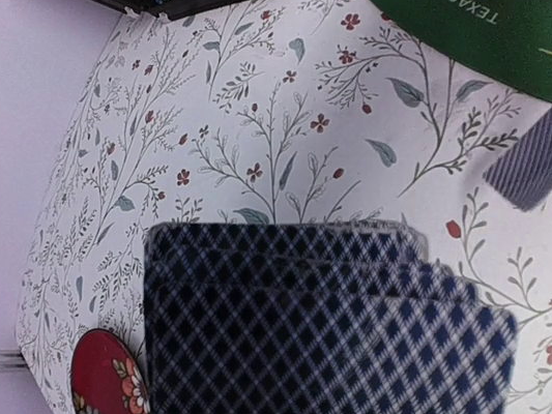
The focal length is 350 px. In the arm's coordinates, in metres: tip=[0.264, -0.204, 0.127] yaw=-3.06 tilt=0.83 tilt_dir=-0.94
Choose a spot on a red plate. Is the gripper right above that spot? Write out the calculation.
Red plate: pixel (111, 404)
Going straight down, the gripper lands at: (281, 391)
Error right in the image ≈ -0.272 m
Error up in the image ≈ -0.095 m
Image right, in the arm's axes = (cos(yaw), sin(yaw)) = (cos(-3.06), sin(-3.06)) = (-0.997, -0.082)
Image up, in the arm's axes = (-sin(yaw), cos(yaw)) = (0.082, -0.997)
Move = error right · image right + error up · image up = -0.272 · (-0.997, -0.082) + (-0.095) · (0.082, -0.997) = (0.263, 0.117) m
Goal = tip + move = (0.264, -0.204) + (0.263, 0.117) = (0.527, -0.087) m
Distance to move = √(0.263² + 0.117²) = 0.288 m
Lined up (within 0.02 m)? 0.288 ≥ 0.02, so no
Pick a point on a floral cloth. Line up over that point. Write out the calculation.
Floral cloth: pixel (194, 100)
Going straight down, the gripper lands at: (281, 391)
Error right in the image ≈ -0.166 m
Error up in the image ≈ 0.210 m
Image right, in the arm's axes = (cos(yaw), sin(yaw)) = (cos(-3.06), sin(-3.06)) = (-0.997, -0.082)
Image up, in the arm's axes = (-sin(yaw), cos(yaw)) = (0.082, -0.997)
Move = error right · image right + error up · image up = -0.166 · (-0.997, -0.082) + 0.210 · (0.082, -0.997) = (0.183, -0.196) m
Goal = tip + move = (0.264, -0.204) + (0.183, -0.196) = (0.447, -0.400) m
Distance to move = √(0.183² + (-0.196)²) = 0.268 m
Lined up already (within 0.02 m)? 0.268 ≥ 0.02, so no
